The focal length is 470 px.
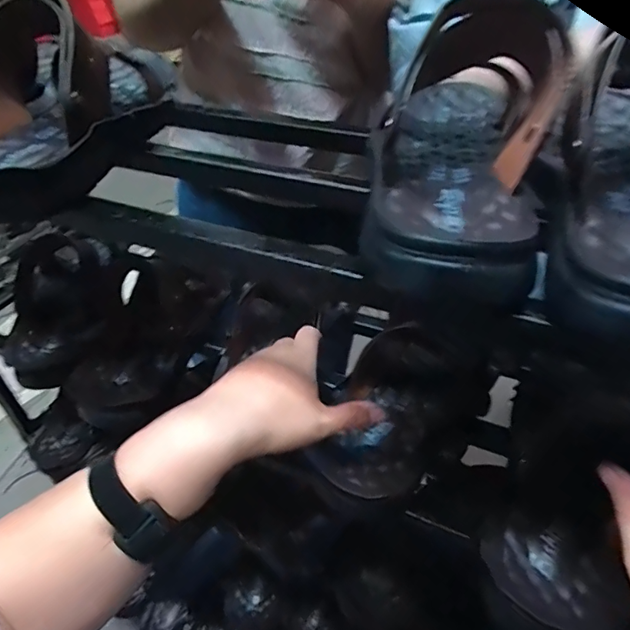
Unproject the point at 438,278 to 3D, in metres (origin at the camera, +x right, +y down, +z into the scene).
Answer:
(0.062, -0.018, 0.239)

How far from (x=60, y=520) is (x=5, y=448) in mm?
1302

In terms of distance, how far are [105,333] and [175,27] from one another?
41.3cm

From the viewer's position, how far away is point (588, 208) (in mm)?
264

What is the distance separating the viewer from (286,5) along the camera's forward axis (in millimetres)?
574

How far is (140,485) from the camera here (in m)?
0.308

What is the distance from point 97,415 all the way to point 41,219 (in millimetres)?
211

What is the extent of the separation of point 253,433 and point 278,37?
514mm

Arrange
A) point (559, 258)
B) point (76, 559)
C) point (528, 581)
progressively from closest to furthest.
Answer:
point (559, 258), point (76, 559), point (528, 581)

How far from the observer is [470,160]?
0.332 metres

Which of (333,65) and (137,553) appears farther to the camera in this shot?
(333,65)

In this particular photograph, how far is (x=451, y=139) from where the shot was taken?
0.374m

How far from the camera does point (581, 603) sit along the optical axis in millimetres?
317

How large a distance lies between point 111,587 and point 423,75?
0.420m

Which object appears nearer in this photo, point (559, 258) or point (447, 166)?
point (559, 258)

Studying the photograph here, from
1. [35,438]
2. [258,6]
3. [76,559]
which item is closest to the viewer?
[76,559]

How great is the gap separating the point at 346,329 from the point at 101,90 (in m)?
0.326

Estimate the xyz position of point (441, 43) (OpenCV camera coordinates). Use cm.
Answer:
(8.8, -19.1, 34.0)

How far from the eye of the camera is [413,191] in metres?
0.281

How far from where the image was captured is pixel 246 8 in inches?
22.45

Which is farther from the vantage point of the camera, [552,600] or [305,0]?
[305,0]

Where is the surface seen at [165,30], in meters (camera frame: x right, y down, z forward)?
(-0.196, -0.371, 0.615)

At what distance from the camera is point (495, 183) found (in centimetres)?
28.5
